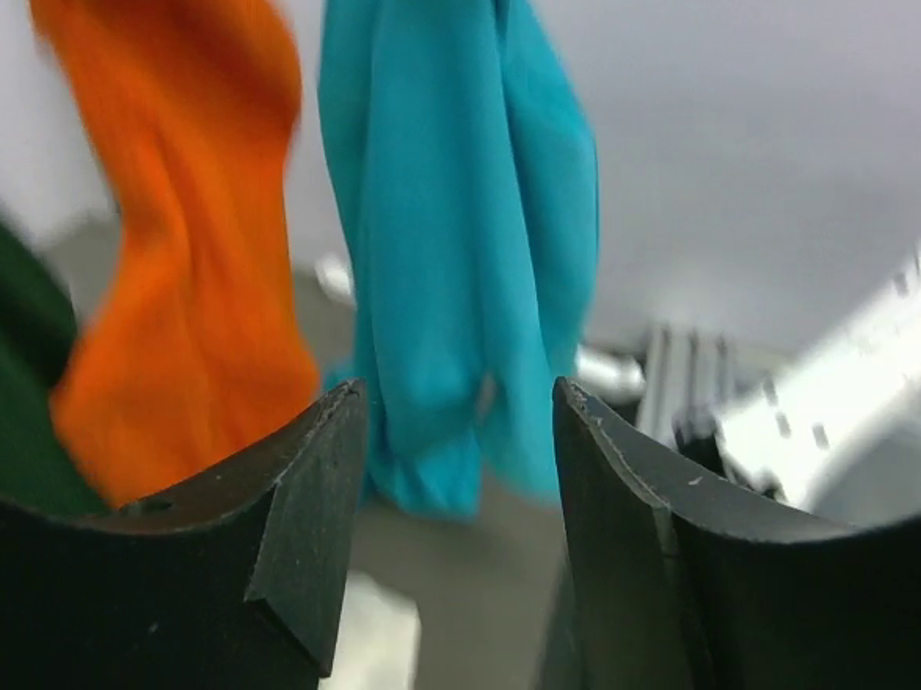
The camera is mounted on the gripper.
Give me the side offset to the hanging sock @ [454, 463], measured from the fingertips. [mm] Left by 2 millimetres.
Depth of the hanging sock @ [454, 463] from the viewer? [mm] 467 millimetres.
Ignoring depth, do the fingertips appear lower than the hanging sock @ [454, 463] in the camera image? No.
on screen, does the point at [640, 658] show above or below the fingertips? Below.
